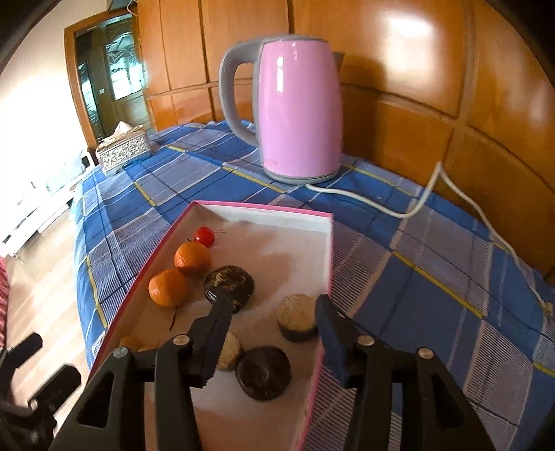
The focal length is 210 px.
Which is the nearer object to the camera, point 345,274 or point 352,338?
point 352,338

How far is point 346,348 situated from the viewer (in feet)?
0.23

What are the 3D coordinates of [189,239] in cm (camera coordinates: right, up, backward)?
(-10.7, 0.3, -26.0)

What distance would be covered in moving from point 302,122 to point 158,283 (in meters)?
0.28

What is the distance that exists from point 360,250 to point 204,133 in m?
0.62

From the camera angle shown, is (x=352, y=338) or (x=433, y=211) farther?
(x=433, y=211)

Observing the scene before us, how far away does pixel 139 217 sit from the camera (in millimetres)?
324

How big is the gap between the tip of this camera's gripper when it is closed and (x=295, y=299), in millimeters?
51

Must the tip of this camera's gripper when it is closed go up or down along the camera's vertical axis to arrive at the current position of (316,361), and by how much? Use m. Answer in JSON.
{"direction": "down", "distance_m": 0.052}

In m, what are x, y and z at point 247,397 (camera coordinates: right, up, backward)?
(-0.020, -0.126, -0.140)

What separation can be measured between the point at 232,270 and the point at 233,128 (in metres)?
0.25

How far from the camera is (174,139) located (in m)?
0.62

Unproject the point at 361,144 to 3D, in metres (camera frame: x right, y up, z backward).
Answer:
(0.196, 0.215, -0.403)

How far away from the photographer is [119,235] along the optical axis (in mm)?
290

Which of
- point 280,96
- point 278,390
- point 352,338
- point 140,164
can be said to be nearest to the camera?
point 352,338

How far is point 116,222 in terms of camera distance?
317mm

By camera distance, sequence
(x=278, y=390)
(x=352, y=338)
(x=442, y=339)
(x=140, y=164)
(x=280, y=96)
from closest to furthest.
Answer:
(x=352, y=338) < (x=278, y=390) < (x=442, y=339) < (x=280, y=96) < (x=140, y=164)

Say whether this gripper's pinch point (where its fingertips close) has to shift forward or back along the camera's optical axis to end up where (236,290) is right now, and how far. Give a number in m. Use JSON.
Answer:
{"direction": "forward", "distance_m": 0.058}

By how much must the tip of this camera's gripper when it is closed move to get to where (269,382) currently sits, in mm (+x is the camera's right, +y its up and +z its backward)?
(-4, -65, -1)

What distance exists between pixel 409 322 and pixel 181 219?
0.976ft

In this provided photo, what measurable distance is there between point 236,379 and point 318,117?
1.093 ft

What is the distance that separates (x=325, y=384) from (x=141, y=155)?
0.70m

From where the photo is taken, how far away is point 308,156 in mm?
308

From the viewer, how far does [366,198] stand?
1.023ft

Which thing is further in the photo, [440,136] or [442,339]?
[440,136]

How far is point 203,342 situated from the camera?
0.07 m

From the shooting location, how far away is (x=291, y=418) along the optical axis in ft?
0.41
